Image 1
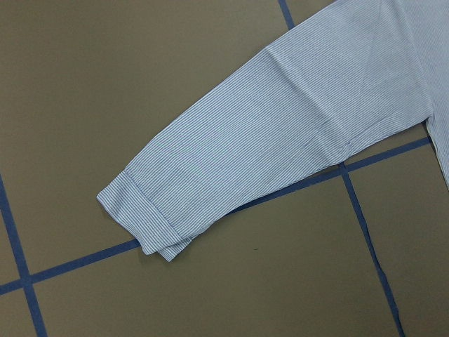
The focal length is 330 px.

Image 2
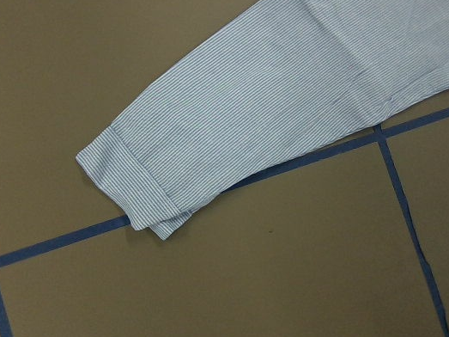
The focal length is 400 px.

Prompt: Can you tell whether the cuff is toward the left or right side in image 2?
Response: Left

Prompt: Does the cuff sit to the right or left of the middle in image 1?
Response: Left

